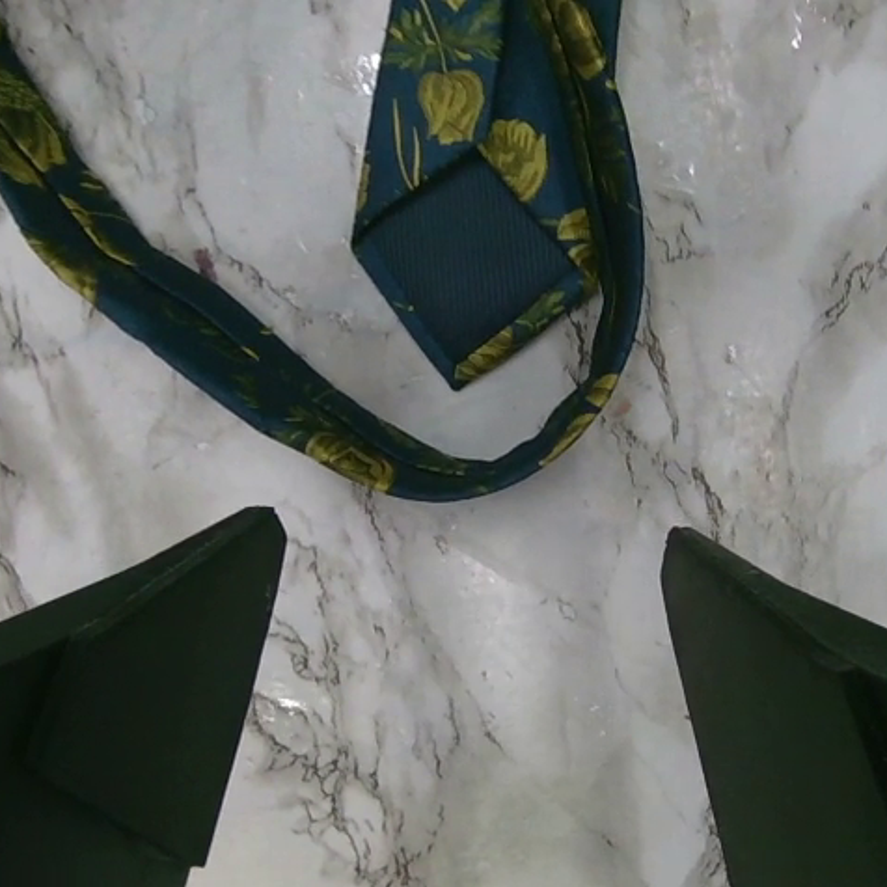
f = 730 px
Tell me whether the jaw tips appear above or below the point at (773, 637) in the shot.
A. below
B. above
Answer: B
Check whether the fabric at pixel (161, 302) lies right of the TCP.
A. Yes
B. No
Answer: B
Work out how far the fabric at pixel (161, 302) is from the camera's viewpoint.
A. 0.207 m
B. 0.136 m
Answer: A
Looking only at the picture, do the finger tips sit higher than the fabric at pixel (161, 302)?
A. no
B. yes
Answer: A
